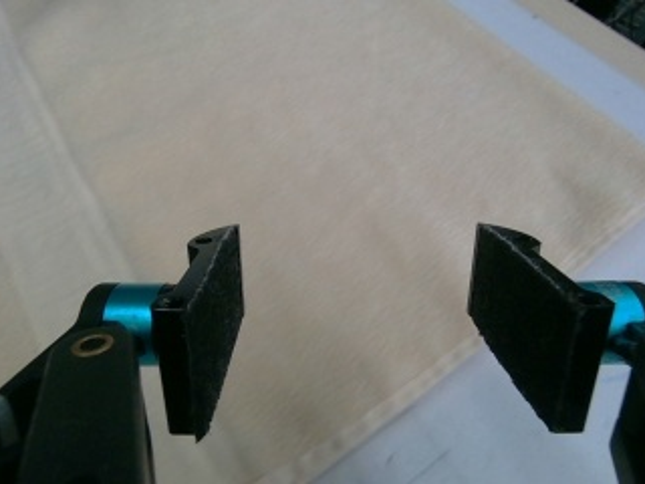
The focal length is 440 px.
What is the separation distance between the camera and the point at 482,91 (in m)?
0.273

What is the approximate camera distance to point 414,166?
23.5 cm

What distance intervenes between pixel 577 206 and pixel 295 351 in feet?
0.545

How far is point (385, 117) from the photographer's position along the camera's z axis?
0.254 meters

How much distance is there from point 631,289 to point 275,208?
0.158 metres

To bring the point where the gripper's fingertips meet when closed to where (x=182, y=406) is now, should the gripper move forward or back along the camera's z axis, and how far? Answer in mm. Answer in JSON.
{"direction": "back", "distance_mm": 41}

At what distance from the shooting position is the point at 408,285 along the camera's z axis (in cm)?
19.8

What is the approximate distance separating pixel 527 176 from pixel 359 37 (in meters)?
0.144

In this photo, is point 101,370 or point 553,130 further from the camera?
point 553,130

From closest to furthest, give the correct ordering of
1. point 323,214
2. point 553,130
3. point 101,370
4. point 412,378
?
1. point 101,370
2. point 412,378
3. point 323,214
4. point 553,130

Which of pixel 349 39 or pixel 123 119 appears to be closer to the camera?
pixel 123 119

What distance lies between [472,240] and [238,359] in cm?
12.3

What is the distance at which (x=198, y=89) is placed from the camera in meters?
0.255

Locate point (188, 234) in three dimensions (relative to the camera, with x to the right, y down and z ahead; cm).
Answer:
(-6.2, -0.3, 20.2)

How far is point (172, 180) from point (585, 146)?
0.232 m

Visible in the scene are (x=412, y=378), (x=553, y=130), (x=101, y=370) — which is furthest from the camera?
(x=553, y=130)

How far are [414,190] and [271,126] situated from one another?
8.6 centimetres

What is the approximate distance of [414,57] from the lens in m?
0.286

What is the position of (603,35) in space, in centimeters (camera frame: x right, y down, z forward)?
(20.7, -15.3, 32.6)

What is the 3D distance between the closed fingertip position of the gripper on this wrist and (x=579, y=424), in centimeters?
5.9

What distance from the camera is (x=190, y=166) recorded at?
0.733ft

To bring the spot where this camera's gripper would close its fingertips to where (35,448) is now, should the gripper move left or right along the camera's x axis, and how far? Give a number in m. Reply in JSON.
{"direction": "left", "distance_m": 0.038}

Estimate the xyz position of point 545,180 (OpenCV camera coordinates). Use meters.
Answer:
(0.120, -0.033, 0.238)

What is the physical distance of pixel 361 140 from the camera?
0.243 m

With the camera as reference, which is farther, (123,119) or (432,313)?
(123,119)

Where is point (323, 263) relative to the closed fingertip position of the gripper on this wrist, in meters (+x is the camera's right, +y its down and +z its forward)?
(-0.006, 0.003, 0.088)

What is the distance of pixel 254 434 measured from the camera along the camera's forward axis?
0.161 m
